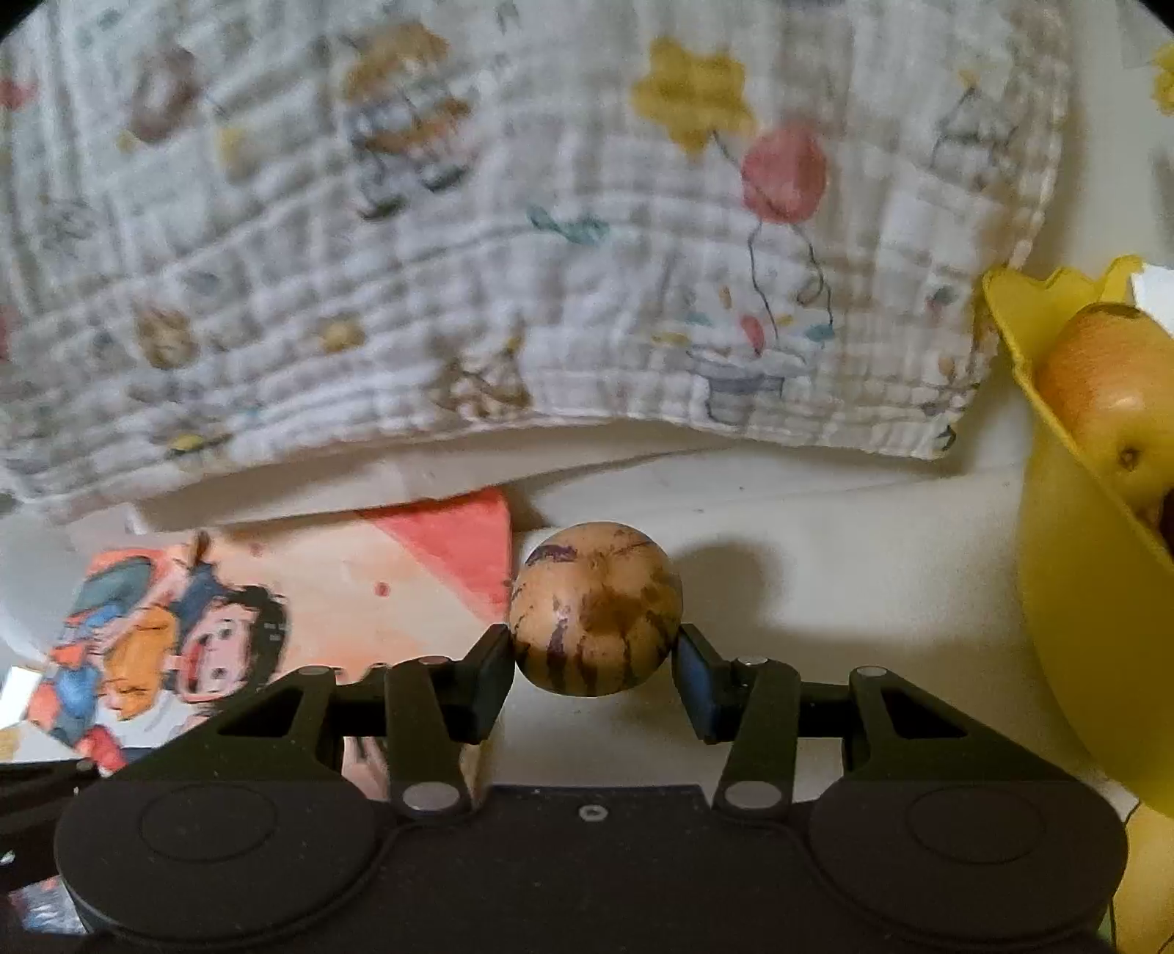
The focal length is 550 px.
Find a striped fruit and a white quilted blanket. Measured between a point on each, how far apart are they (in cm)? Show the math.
Striped fruit: at (596, 594), depth ≈ 12.5 cm
White quilted blanket: at (283, 230), depth ≈ 13.1 cm
Offset across the image ≈ 14.0 cm
Depth offset = 13.1 - 12.5 = 0.6 cm
Total distance = sqrt(offset across the image^2 + depth offset^2) = sqrt(14.0^2 + 0.6^2) = 14.0 cm
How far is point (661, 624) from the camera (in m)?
0.129
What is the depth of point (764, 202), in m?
0.117
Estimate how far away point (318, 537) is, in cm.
24.7
